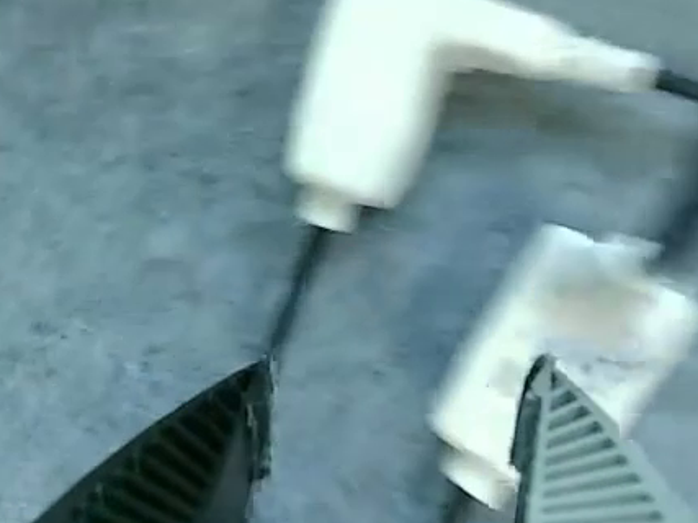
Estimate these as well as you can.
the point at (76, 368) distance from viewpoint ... 7.3 inches
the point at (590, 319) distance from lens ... 5.6 inches
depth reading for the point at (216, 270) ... 6.9 inches
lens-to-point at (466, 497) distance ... 6.4 inches
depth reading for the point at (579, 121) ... 6.3 inches
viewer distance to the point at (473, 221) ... 6.4 inches
